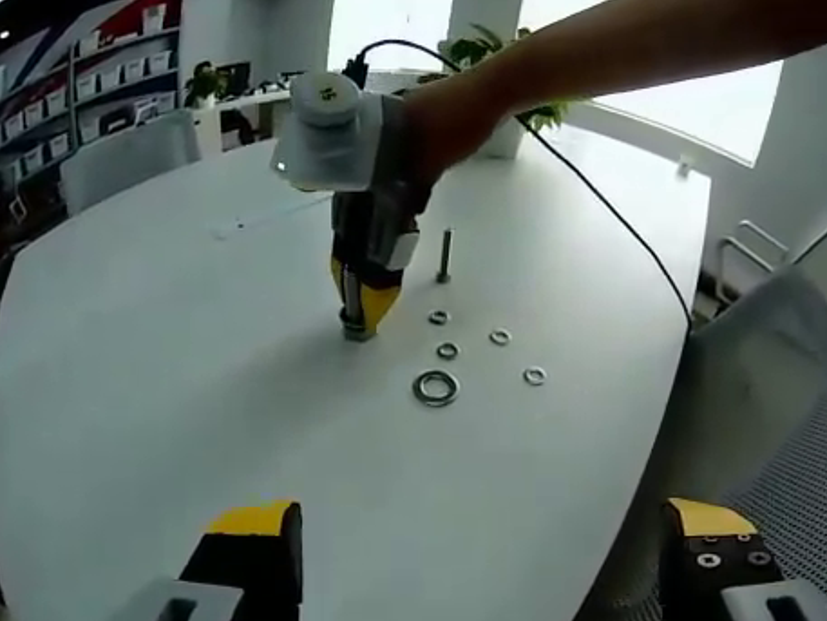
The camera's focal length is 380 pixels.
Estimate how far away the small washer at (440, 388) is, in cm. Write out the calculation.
Physical size: about 3.5 cm
Edges: (413, 388), (458, 388)
Size in the image = 458 - 413 = 45 px
Depth = focal length * physical size / size in the image = 380 * 3.5 / 45 = 29.6 cm
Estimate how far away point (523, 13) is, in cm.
200.0
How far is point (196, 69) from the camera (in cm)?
192.9
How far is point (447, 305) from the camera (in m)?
0.379
